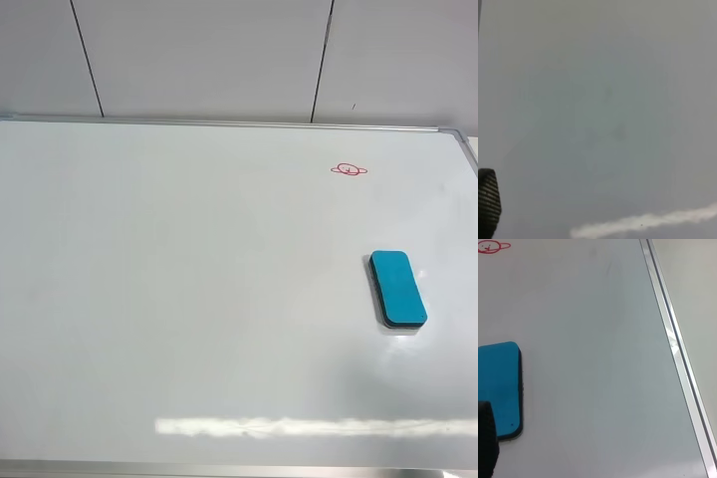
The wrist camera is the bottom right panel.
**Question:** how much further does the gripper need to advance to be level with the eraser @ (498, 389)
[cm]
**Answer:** 25.1

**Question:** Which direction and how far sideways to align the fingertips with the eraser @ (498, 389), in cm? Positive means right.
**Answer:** -15.6

